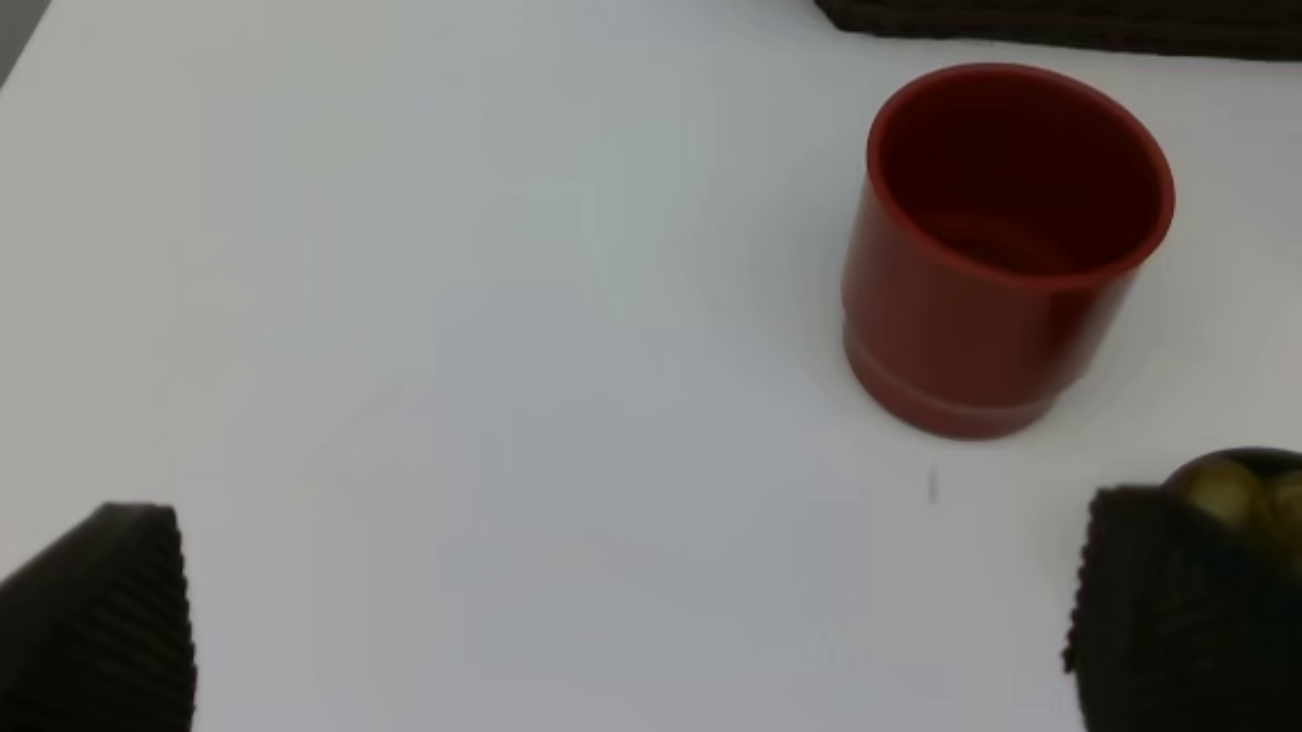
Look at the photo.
Panning which way, right or left, would be a mistake if you want the red cup centred in the shot?
Answer:
Left.
With 12 o'clock as straight ahead, which is closer to the direction of the red cup for a viewer in front of the camera looking back at it: 9 o'clock or 3 o'clock?
Answer:
9 o'clock.
